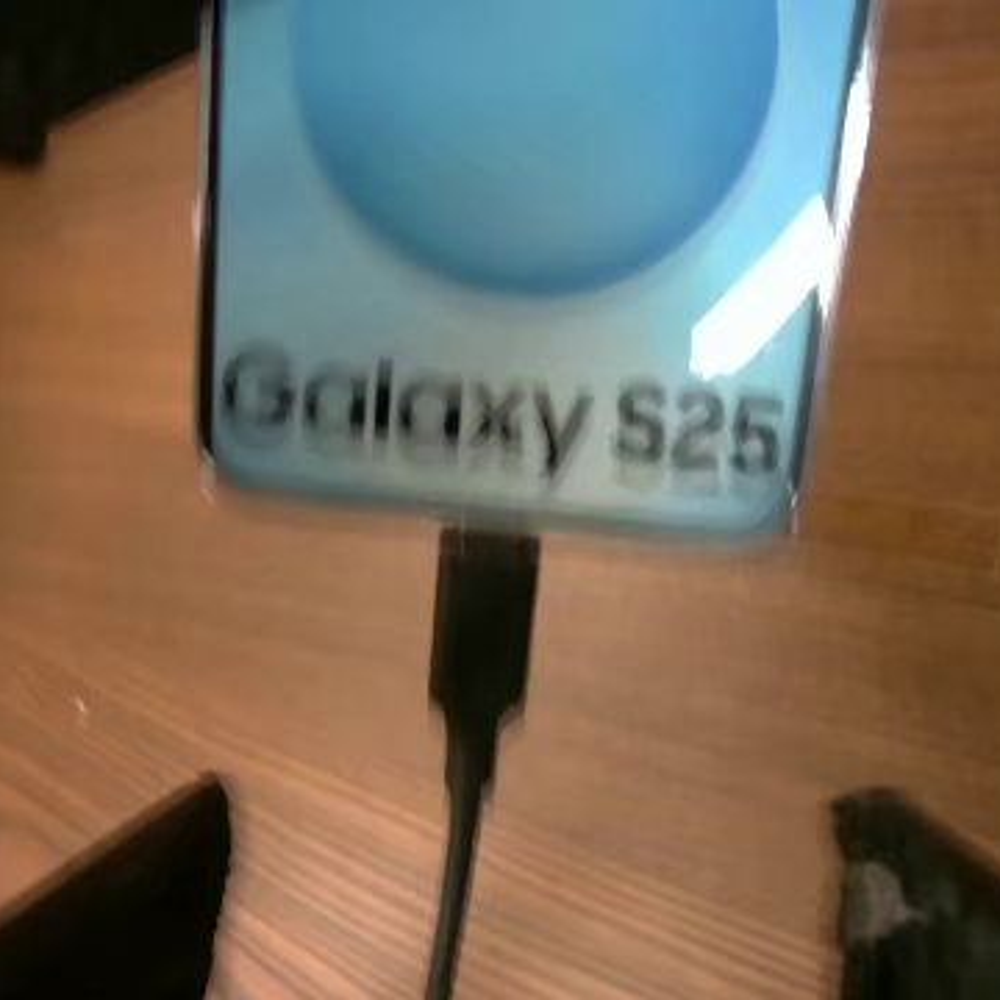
Input: Report the horizontal and vertical correction that brings the gripper in line with the phone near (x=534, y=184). Answer in centimetres. A rough figure will do. Tell me briefly.
Output: The offset is 0 cm left and 6 cm up.
Input: how far do I still have to push forward to be even with the phone
Answer in centimetres. A rough figure will do. Tell me briefly.
Output: Roughly 3 cm.
